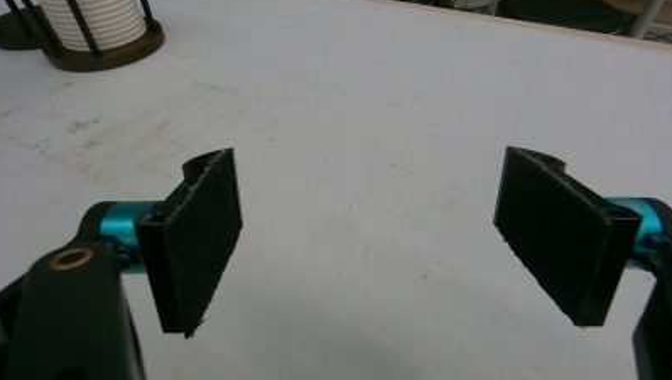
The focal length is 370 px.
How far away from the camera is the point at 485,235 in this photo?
0.192m

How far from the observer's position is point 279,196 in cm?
21.6

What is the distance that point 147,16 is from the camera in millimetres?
361

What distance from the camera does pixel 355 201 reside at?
8.33 inches

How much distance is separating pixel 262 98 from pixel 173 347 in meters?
0.196

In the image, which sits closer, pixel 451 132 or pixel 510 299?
pixel 510 299

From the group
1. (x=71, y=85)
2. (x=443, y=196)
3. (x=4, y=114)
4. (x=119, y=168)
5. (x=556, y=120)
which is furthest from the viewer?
(x=71, y=85)

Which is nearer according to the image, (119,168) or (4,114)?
(119,168)

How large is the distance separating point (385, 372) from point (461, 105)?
205 mm

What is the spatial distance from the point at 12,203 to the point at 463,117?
295 millimetres

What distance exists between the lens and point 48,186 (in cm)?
22.7

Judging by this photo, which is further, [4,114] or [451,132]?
[4,114]

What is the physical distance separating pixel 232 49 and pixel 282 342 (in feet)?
0.968

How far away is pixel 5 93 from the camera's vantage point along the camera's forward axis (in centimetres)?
30.9

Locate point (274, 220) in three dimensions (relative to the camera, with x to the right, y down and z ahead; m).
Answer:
(-0.034, 0.017, 0.203)

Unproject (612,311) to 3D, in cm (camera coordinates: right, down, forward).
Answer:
(12.3, 5.4, 16.1)

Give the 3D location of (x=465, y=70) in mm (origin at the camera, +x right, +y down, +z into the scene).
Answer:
(112, -104, 316)

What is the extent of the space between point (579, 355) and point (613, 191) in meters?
0.111

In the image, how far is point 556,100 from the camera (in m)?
0.280

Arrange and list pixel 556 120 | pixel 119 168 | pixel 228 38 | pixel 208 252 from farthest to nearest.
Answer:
1. pixel 228 38
2. pixel 556 120
3. pixel 119 168
4. pixel 208 252

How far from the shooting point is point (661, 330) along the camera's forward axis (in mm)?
65

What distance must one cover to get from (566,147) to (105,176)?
299 millimetres

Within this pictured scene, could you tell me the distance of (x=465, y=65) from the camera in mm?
322
